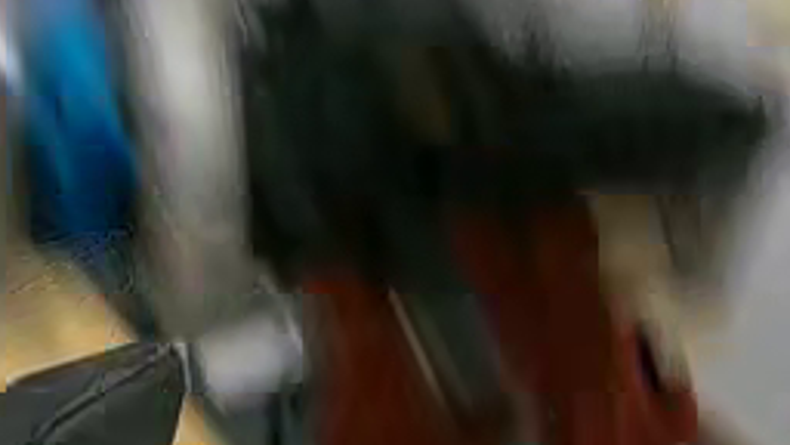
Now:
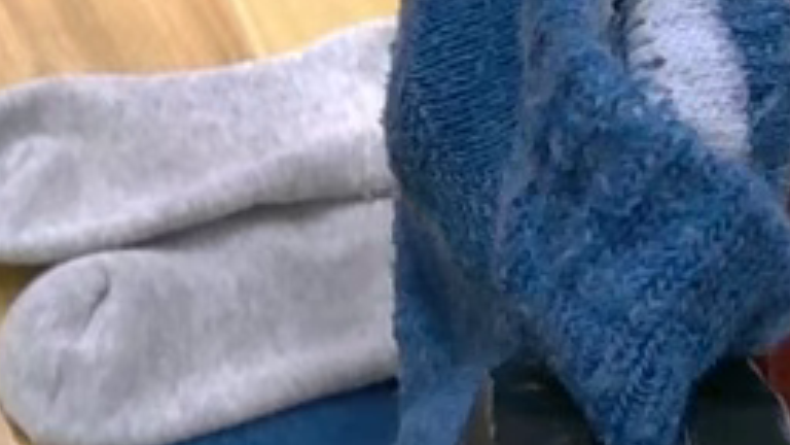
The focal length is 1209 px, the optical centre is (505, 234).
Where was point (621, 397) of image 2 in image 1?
moved
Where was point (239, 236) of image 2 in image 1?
out of view
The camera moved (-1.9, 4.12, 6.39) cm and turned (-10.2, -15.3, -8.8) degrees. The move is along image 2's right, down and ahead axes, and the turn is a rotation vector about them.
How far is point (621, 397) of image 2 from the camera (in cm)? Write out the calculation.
Match in image 1: it moved, so can't triangulate
Estimated depth ≈ 7.5 cm
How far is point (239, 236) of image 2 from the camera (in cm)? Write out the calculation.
Match in image 1: out of view, so can't triangulate
Estimated depth ≈ 34.4 cm
